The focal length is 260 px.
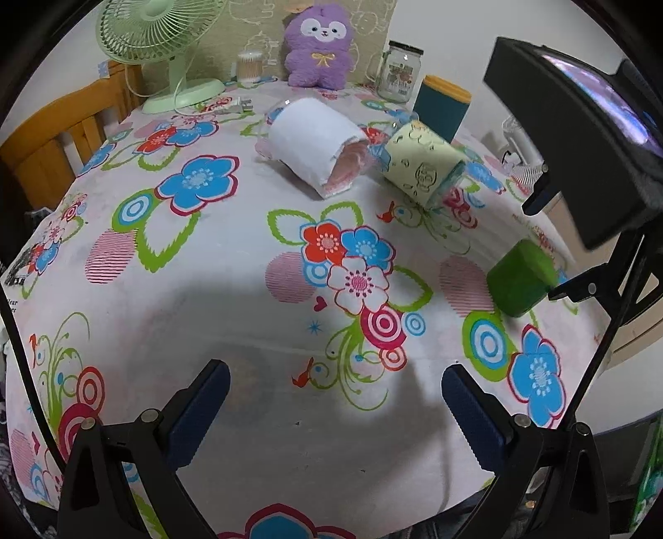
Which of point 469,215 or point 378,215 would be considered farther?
point 469,215

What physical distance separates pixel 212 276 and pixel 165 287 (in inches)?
1.34

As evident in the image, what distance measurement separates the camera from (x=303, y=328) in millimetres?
144

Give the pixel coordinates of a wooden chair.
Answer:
[43,170]

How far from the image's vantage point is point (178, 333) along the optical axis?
12.8cm

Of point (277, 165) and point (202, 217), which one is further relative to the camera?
point (277, 165)

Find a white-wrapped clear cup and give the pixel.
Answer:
(314,145)

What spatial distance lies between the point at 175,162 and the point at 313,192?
161 mm

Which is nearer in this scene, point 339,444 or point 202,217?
point 339,444

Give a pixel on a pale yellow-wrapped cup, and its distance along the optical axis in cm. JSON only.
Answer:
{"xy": [422, 165], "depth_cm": 18.0}

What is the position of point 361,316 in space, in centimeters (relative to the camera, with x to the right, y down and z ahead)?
(1.7, 1.7, 15.4)

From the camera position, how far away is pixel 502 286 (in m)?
0.171

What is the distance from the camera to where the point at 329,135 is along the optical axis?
0.516 ft

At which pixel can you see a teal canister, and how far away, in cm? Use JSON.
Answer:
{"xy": [441, 108], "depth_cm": 22.7}

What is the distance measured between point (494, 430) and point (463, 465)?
8.3cm

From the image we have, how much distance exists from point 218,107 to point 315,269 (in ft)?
1.025

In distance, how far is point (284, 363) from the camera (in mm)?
132

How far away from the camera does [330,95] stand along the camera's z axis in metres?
0.373

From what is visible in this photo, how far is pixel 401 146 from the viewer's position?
0.595 ft

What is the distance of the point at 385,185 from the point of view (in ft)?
0.750

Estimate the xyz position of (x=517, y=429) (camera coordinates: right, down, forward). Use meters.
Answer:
(0.059, 0.045, 0.057)
